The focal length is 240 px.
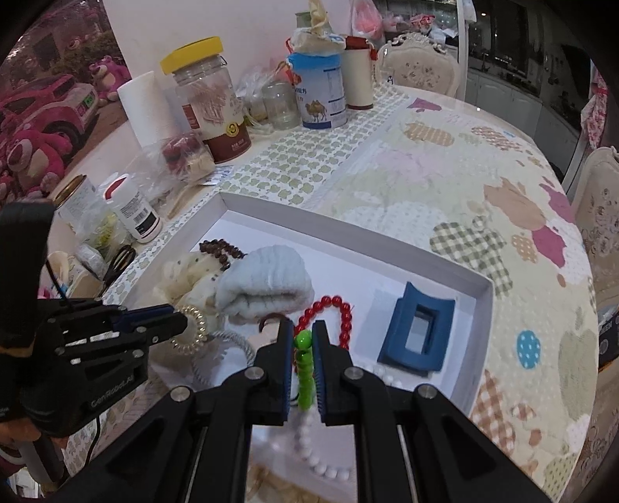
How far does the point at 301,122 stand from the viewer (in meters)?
0.48

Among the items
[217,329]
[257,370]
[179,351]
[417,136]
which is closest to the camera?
[257,370]

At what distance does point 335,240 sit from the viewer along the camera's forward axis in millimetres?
251

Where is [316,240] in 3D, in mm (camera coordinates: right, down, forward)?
(7, -12, 260)

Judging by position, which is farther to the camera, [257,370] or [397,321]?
[397,321]

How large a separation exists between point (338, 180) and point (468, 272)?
21.4cm

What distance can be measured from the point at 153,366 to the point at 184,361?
0.101 feet

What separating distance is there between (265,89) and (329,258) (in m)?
0.44

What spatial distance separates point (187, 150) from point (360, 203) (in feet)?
0.96

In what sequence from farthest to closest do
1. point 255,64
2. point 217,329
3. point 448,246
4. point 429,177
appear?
point 255,64 > point 429,177 > point 448,246 > point 217,329

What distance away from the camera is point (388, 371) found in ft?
0.55

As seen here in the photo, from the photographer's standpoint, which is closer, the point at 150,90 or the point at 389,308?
the point at 389,308

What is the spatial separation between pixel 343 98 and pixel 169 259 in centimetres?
43.6

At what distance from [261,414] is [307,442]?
0.12m

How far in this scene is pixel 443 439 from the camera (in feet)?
0.13

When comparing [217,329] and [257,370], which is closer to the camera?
[257,370]

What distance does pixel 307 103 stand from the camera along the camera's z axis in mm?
415

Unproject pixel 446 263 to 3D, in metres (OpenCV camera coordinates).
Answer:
(0.123, 0.009, 0.190)

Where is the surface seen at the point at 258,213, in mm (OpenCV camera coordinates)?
(-62, -47, 289)

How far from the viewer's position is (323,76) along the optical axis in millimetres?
359

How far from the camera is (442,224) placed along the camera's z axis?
0.26 metres

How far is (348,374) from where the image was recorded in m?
0.07

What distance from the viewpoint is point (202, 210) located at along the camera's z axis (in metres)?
0.28
